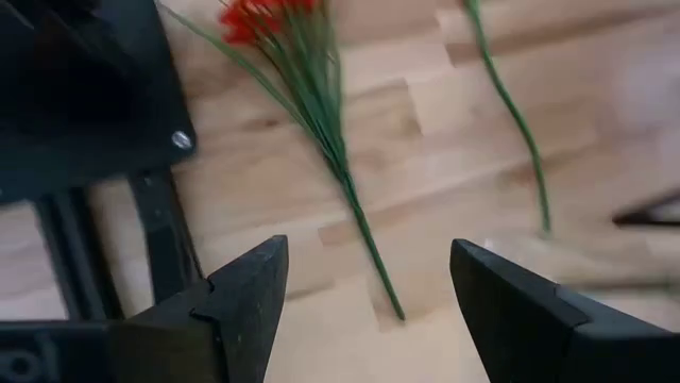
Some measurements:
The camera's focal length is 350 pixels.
From the viewpoint of this photo, the spot at (147,29) is 208 mm away.
The range from the camera to the spot at (133,32) is 206 mm.
The estimated distance from the spot at (542,195) to the spot at (350,139) is 165 mm.
The camera sees the spot at (309,281) at a depth of 244 mm.
Seen from the camera, the spot at (542,195) lies at a depth of 279 mm.
